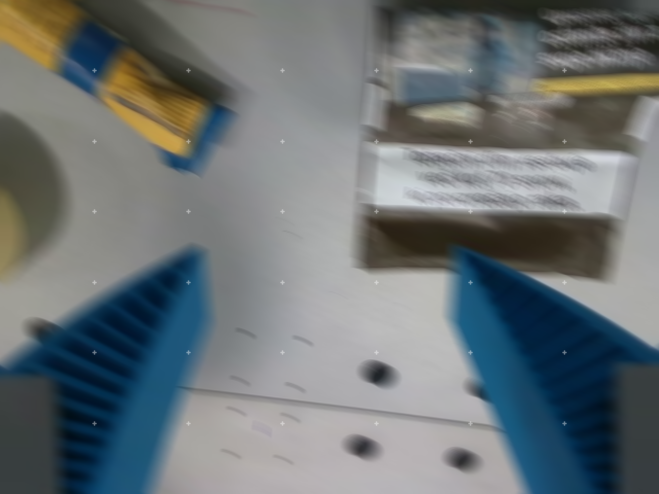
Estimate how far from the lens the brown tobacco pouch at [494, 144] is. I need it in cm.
33.4cm
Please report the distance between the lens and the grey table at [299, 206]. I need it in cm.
35.3cm
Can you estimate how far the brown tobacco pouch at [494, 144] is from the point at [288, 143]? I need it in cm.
11.1cm
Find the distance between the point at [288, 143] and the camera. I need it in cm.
33.8cm
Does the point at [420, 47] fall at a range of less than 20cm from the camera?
no
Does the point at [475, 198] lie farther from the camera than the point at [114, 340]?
yes
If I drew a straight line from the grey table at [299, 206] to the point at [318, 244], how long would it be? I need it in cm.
2.6cm
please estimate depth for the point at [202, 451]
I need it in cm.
42.7cm
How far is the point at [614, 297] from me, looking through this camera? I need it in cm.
37.6cm
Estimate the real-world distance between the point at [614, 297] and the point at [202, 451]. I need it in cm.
28.4cm
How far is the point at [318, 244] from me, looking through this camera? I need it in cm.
36.3cm
